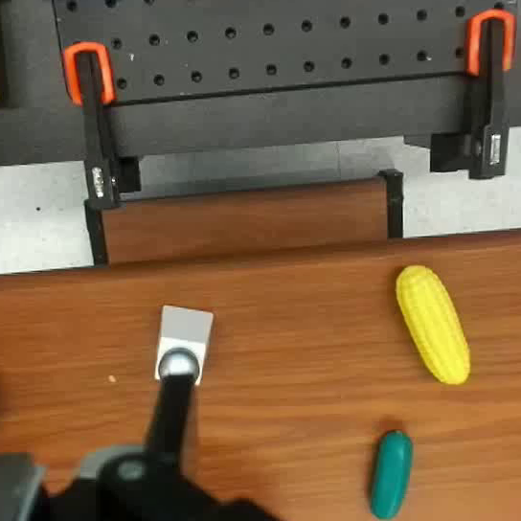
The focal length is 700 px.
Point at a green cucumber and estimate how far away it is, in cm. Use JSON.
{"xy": [392, 476], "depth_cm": 51.9}
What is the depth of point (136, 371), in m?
0.507
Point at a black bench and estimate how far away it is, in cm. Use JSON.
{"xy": [274, 124], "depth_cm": 48.0}
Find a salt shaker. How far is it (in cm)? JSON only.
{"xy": [183, 335], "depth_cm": 45.0}
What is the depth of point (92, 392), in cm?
51.1
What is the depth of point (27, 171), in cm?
117.0
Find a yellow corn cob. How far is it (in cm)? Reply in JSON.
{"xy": [433, 324], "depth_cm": 45.4}
